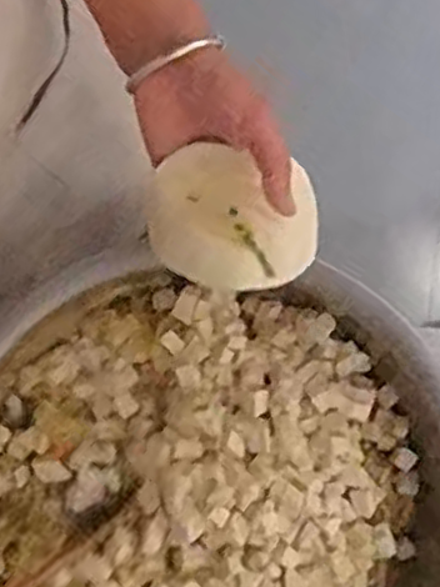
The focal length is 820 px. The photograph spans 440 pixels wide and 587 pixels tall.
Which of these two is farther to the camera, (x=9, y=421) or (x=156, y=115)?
(x=9, y=421)

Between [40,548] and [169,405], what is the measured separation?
0.448ft

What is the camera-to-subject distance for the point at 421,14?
162.0 cm

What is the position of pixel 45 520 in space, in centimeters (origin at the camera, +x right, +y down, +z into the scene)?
(-12.6, 16.2, 61.5)

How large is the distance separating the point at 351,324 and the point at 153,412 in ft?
0.53

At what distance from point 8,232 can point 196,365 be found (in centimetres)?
18.2

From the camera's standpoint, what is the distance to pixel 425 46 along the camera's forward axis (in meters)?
1.61

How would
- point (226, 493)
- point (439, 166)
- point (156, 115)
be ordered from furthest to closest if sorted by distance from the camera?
point (439, 166), point (226, 493), point (156, 115)

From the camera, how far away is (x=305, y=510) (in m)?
0.59

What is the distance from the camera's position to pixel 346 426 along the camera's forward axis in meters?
0.61

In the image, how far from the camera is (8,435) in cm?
61.7

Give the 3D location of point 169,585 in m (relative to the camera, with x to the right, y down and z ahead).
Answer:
(-0.035, 0.202, 0.597)

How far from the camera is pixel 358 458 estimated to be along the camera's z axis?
61.8 centimetres

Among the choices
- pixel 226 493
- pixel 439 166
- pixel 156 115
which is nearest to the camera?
pixel 156 115

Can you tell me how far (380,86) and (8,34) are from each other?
129.9 centimetres

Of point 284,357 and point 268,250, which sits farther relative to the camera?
point 284,357

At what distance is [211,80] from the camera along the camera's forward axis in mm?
459

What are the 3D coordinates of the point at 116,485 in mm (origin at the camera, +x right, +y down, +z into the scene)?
(-75, 138, 615)

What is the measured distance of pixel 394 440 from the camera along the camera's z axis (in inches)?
25.15

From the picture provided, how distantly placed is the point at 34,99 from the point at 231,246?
0.17m

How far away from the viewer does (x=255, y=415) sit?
2.001 ft

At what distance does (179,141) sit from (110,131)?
0.821ft

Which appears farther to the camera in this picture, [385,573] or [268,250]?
[385,573]
